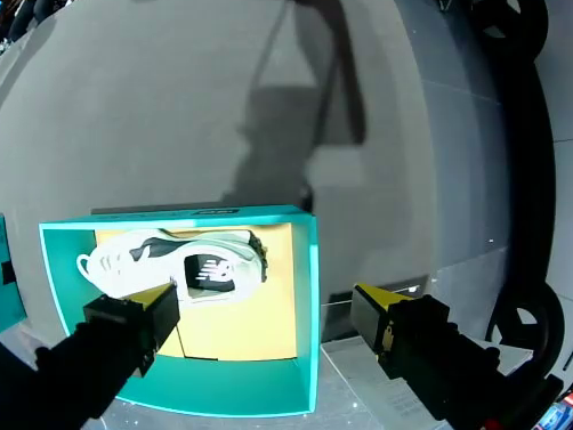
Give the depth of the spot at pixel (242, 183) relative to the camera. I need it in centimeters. 36.3 centimeters
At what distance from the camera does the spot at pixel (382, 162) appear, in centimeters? 38.5 centimeters
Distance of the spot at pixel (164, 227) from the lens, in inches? 8.8 inches
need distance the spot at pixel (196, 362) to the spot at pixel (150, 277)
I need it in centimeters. 22.0 centimeters
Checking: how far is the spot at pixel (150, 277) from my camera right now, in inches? 10.6 inches
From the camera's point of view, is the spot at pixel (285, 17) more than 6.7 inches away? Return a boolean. True
